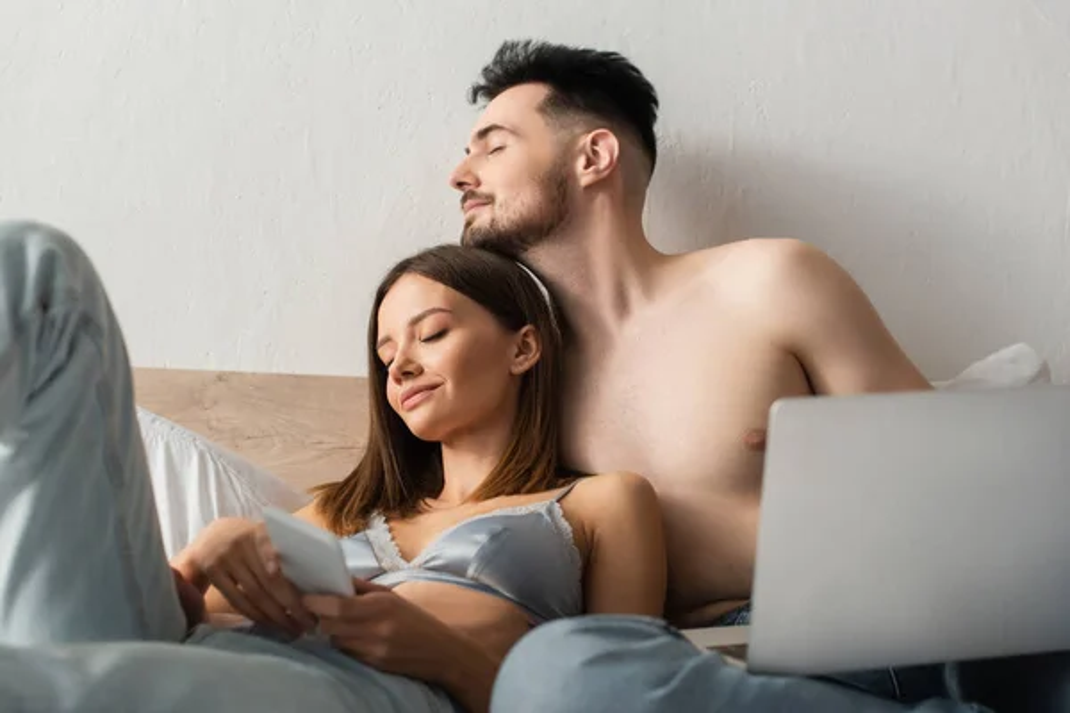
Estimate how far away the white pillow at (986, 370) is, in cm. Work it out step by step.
Opposite edges: (931, 383), (1049, 368)
Real span ≈ 15.0 cm
Span in the image = sqrt((1049 - 931)^2 + (383 - 368)^2) = 119 px
Focal length ≈ 1350 px
Distance = focal length * real span / span in the image = 1350 * 15.0 / 119 = 170.2 cm
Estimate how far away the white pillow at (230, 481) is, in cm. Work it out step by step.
Opposite edges: (138, 406), (191, 541)
Real span ≈ 17.7 cm
Span in the image = sqrt((191 - 138)^2 + (541 - 406)^2) = 145 px
Distance = focal length * real span / span in the image = 1350 * 17.7 / 145 = 164.8 cm
